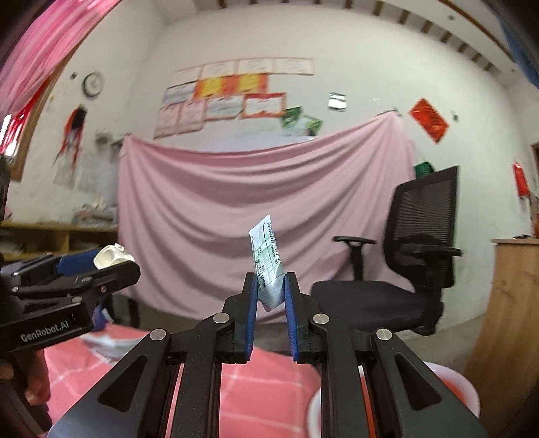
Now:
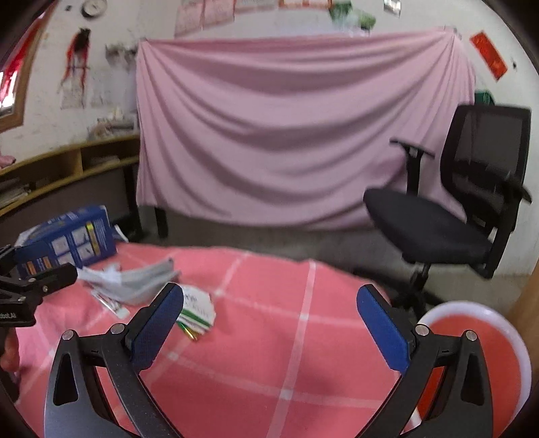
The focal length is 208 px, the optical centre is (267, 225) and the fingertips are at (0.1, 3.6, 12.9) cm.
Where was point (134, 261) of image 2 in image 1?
[121, 335]
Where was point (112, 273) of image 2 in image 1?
[107, 339]
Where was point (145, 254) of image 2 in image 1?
[127, 333]
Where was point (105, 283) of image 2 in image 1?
[102, 344]
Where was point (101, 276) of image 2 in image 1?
[98, 340]
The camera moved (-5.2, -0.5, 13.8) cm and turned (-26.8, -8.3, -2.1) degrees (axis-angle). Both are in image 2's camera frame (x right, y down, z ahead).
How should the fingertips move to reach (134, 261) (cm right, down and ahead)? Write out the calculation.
Match in image 1: (121, 335)
Lens distortion: too large to triangulate
Depth ≈ 26.6 cm
Right of the camera ≈ -20.4 cm
Down from the camera ≈ 5.6 cm
Offset = (right, down, depth) - fingertips = (-20.4, 5.6, 26.6) - (0.1, 3.6, 12.9) = (-20.5, 2.0, 13.7) cm
Would closing now pinch that exact spot? no
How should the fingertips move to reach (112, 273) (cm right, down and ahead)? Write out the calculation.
Match in image 1: (107, 339)
Lens distortion: too large to triangulate
Depth ≈ 18.6 cm
Right of the camera ≈ -17.9 cm
Down from the camera ≈ 5.6 cm
Offset = (right, down, depth) - fingertips = (-17.9, 5.6, 18.6) - (0.1, 3.6, 12.9) = (-18.0, 2.0, 5.7) cm
Would closing now pinch that exact spot? no
